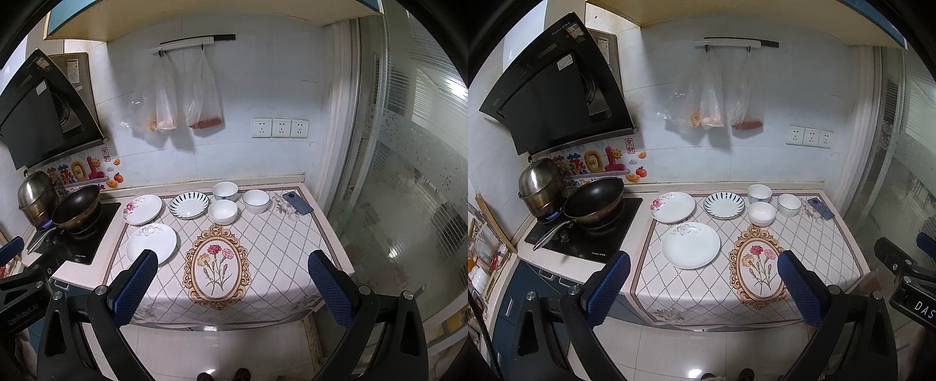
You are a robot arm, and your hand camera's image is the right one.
The distance between the lens and point (721,69) is 57.1 centimetres.
Comparing the hanging bags at (711,97) and point (678,228), the more distant object is point (678,228).
From the viewpoint of this photo, point (557,206) is 74.0 centimetres away.
The range from the camera to point (637,120) is 73.5 centimetres.
Point (694,105) appears at a camera distance of 62.8 centimetres.
Along the camera's viewing axis, point (642,320) is 80.1 centimetres out.
Taking depth into account, point (678,228) and point (694,105) are 48.8 centimetres apart.
